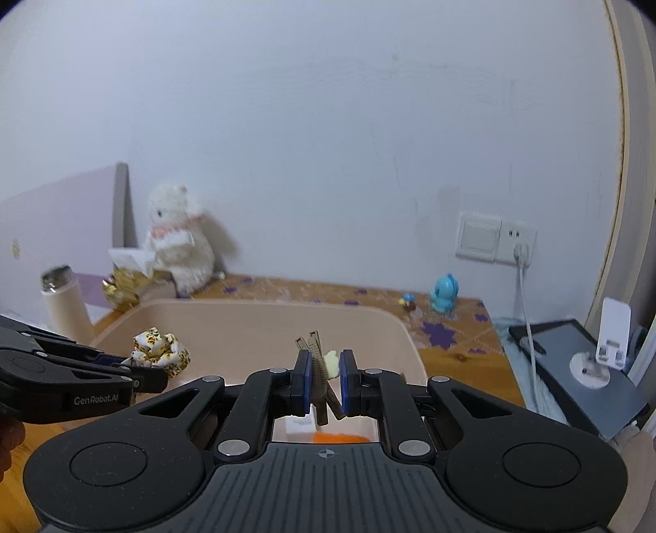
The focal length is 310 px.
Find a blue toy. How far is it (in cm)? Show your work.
Pixel: (443, 297)
Endpoints: (437, 312), (449, 273)
Span in the image = √((449 − 437)² + (312 − 273)²) = 41 px
Physical span ≈ 7.3 cm
Distance = focal length × physical span ÷ span in the image = 310 × 7.3 ÷ 41 = 55.2 cm
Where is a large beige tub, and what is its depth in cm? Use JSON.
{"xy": [233, 339], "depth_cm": 33.0}
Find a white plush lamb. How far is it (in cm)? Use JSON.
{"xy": [178, 243], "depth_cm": 53.7}
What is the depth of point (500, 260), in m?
0.544
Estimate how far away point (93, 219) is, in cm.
62.3
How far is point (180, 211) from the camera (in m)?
0.540
